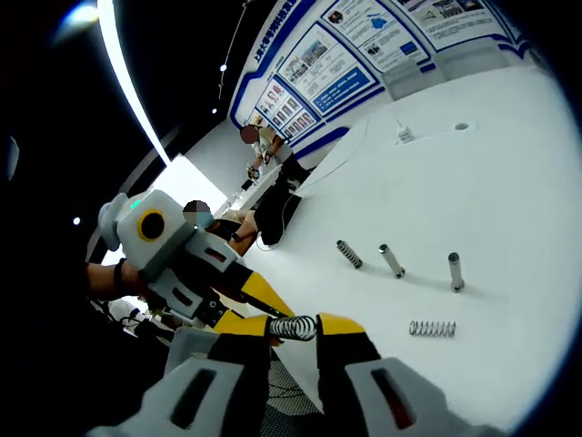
How far from the camera would you say pixel (354, 65) is, in cm? Answer: 155 cm
Looking at this photo, what's the depth of the loose spring located at (432, 329), in cm? Answer: 14 cm
